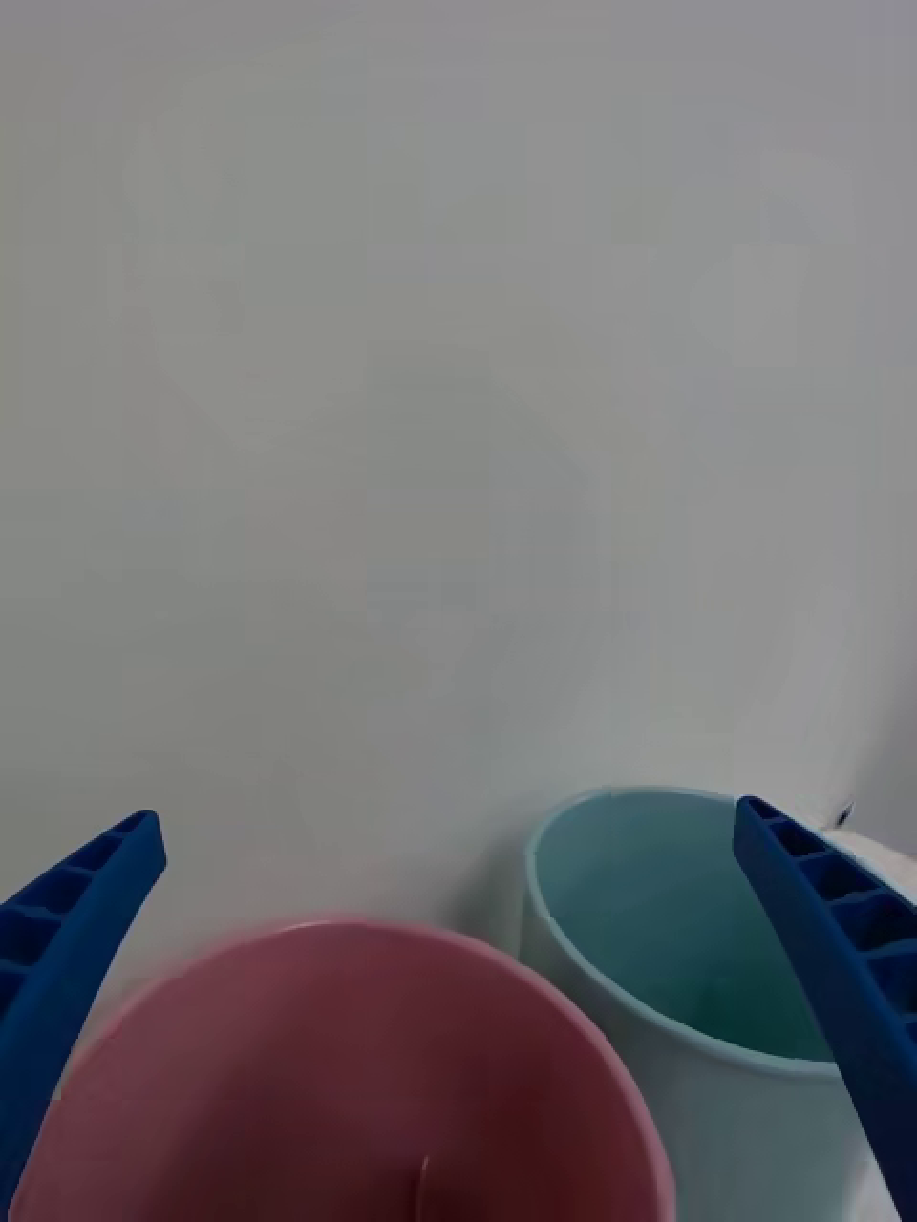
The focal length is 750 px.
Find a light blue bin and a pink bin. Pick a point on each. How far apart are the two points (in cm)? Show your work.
Light blue bin: at (669, 917), depth ≈ 40.4 cm
Pink bin: at (346, 1070), depth ≈ 27.6 cm
Gap in the image plane ≈ 15.6 cm
Depth gap = 40.4 - 27.6 = 12.8 cm
Distance = sqrt(gap in the image plane^2 + depth gap^2) = sqrt(15.6^2 + 12.8^2) = 20.2 cm
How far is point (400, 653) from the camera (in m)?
0.278
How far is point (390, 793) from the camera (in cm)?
30.2
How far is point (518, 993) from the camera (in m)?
0.256
